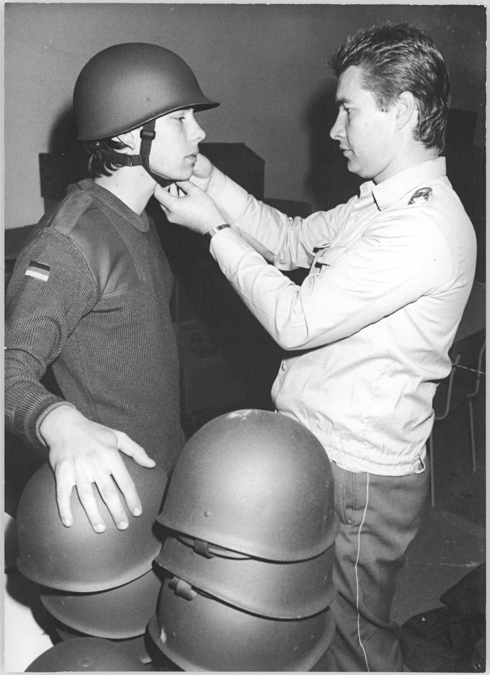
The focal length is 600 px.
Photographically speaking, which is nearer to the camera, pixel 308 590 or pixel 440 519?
pixel 308 590

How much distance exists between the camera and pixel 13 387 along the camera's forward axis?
109cm

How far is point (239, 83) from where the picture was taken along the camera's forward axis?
342 cm

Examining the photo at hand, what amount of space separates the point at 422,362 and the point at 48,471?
3.03 feet

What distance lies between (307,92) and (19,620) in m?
3.29

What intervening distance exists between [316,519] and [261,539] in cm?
11

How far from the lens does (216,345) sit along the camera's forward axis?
3354mm

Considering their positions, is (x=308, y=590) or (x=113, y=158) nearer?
(x=308, y=590)

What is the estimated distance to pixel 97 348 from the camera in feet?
4.54

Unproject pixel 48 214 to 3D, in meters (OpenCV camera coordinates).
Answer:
(-0.45, -0.28, 1.37)

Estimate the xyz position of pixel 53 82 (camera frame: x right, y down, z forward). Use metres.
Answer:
(-0.90, -1.19, 2.79)

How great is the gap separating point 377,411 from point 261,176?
218 cm

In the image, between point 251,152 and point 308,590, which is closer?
point 308,590

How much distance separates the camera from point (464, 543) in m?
3.11

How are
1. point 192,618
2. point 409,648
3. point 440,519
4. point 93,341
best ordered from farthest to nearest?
point 440,519
point 409,648
point 93,341
point 192,618

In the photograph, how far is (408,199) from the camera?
1461 millimetres

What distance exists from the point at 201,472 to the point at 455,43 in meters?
3.27

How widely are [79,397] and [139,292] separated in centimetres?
29

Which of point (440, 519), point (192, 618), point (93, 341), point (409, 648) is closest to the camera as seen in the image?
point (192, 618)

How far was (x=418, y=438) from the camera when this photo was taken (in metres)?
1.56

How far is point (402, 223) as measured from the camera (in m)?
1.36

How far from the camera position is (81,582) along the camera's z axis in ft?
3.39

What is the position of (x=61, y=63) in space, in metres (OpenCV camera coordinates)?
(-0.86, -1.28, 2.78)
